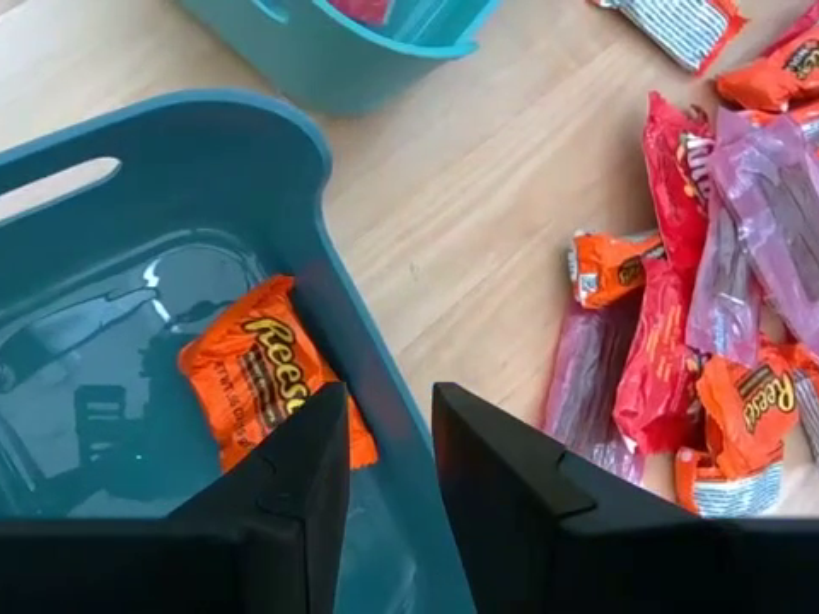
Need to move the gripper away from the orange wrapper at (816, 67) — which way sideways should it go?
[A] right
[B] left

[B] left

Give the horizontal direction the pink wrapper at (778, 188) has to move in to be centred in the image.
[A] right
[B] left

[B] left

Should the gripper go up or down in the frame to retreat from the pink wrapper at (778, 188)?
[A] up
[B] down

[B] down

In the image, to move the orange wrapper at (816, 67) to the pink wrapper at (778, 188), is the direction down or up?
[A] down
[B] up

[A] down

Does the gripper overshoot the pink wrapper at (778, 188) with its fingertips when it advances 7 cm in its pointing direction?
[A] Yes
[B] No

[B] No

